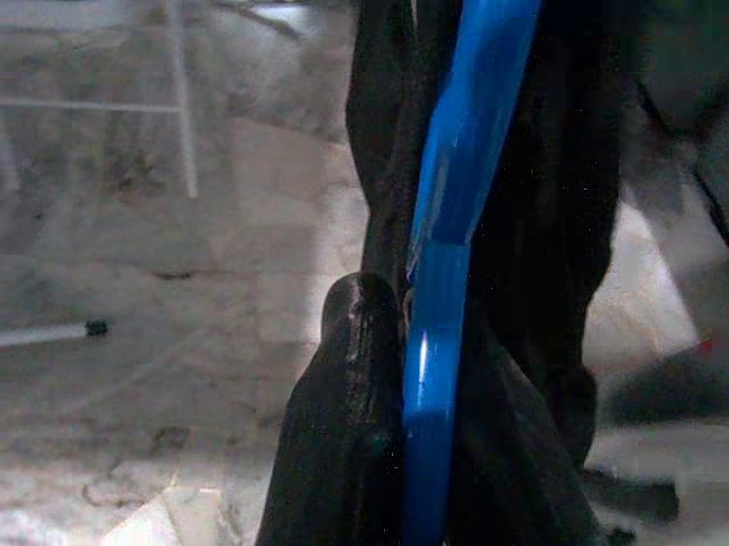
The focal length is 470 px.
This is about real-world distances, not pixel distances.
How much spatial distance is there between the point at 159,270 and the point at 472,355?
929mm

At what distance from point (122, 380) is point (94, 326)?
0.387 feet

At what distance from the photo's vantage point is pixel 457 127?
0.196 feet

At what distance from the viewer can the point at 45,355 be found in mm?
811

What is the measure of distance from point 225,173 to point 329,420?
107.6 centimetres

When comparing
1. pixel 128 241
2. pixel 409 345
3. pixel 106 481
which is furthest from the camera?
pixel 128 241

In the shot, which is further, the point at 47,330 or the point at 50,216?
the point at 50,216

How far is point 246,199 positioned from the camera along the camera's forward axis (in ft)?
3.31

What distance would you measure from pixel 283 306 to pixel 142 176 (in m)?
0.48

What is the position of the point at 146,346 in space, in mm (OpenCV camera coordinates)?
(-391, 132, 822)

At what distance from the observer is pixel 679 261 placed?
97.2 centimetres

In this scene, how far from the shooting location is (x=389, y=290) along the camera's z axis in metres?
0.08

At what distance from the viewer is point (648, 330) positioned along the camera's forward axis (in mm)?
880

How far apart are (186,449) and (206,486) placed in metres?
0.07

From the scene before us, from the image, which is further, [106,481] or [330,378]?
[106,481]

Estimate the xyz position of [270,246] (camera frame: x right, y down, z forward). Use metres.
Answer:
(-0.193, -0.055, 0.940)

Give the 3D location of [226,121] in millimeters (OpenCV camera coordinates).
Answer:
(-353, -387, 1172)

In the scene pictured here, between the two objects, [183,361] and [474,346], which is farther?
[183,361]

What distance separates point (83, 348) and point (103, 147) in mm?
522

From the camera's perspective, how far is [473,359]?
6.7 centimetres

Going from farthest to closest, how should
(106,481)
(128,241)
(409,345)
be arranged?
(128,241)
(106,481)
(409,345)

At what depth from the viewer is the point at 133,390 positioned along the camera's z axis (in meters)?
0.78

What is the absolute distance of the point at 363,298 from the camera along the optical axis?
0.253 feet
